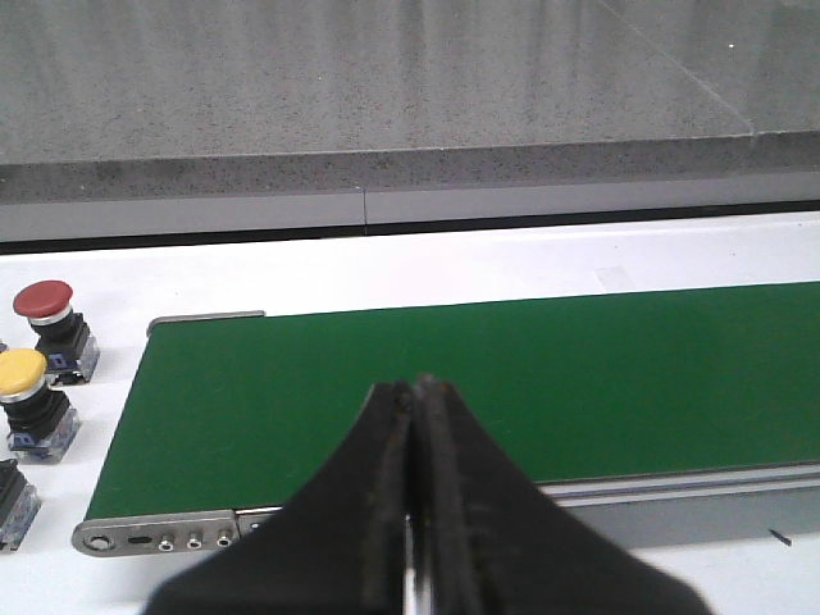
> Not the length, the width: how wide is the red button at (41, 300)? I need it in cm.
Probably around 3.8 centimetres.
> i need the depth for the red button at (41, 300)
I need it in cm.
Roughly 44.4 centimetres from the viewpoint.
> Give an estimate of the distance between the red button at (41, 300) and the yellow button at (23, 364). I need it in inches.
2.5 inches
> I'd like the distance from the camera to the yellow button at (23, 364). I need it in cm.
It's roughly 39.6 centimetres from the lens.
